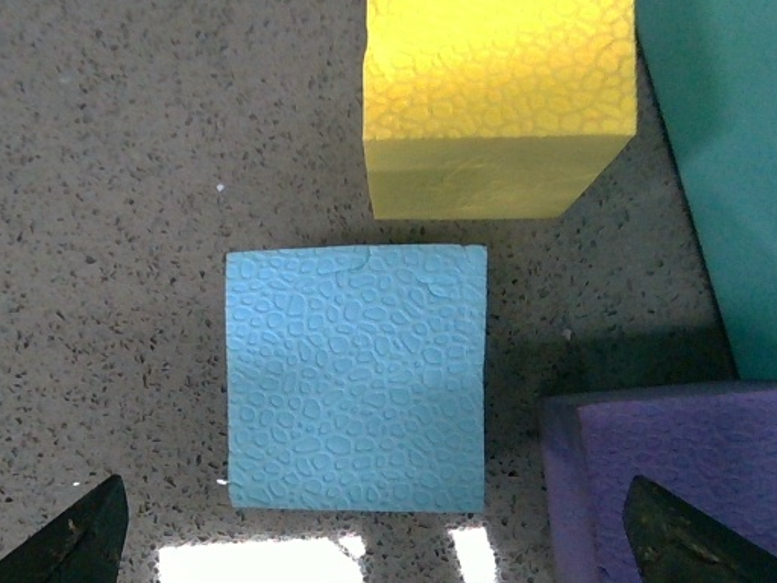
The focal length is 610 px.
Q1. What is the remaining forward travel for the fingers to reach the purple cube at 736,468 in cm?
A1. 2.0cm

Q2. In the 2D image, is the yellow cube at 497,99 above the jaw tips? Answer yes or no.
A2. yes

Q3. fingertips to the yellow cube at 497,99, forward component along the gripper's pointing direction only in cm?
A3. 6.6cm

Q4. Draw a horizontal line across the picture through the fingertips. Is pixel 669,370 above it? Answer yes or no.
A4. yes

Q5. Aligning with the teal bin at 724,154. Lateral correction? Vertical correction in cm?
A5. right 10.0cm, then up 3.7cm

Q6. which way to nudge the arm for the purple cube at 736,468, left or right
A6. right

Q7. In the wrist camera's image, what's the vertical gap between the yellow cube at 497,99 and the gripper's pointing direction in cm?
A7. up 5.3cm

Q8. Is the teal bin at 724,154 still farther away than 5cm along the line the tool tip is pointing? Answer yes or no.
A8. yes

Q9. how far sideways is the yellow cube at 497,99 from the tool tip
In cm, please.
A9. right 3.2cm

